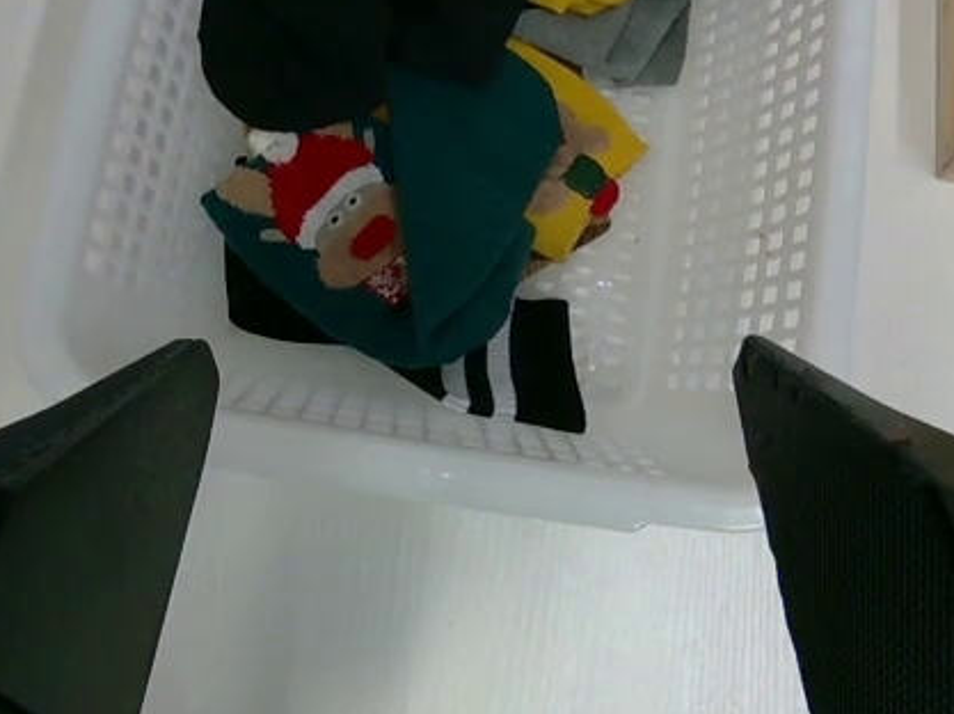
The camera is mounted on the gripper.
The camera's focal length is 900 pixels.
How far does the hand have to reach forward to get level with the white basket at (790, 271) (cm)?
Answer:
11.5 centimeters
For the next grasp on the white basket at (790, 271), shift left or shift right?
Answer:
Right
